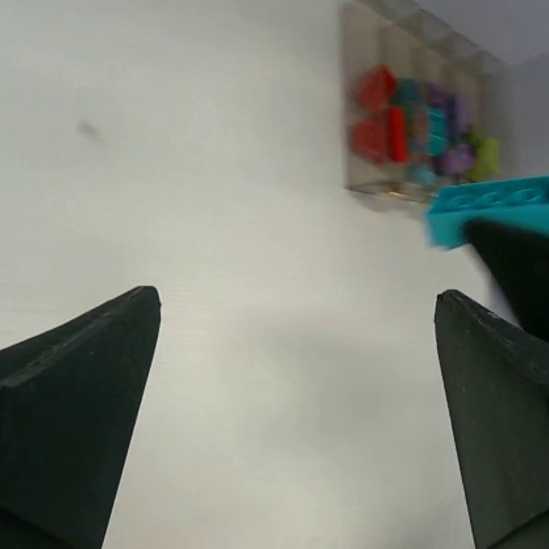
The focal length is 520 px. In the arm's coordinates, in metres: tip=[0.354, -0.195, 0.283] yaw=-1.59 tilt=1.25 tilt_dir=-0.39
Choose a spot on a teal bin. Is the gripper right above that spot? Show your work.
Teal bin: pixel (529, 203)
Where the gripper would land: (2, 325)
Error right in the picture: about 0.127 m
Error up in the picture: about 0.051 m
Picture right, in the arm's axes = (cos(yaw), sin(yaw)) = (cos(-1.59), sin(-1.59)) = (-0.019, -1.000)
Picture up, in the arm's axes = (-sin(yaw), cos(yaw)) = (1.000, -0.019)
Move = error right * picture right + error up * picture up = 0.127 * (-0.019, -1.000) + 0.051 * (1.000, -0.019) = (0.049, -0.128) m
Target = tip + move = (0.354, -0.195) + (0.049, -0.128) = (0.403, -0.323) m
Distance to move = sqrt(0.049^2 + (-0.128)^2) = 0.137 m
Lined up (within 0.02 m)? 0.137 >= 0.02, so no
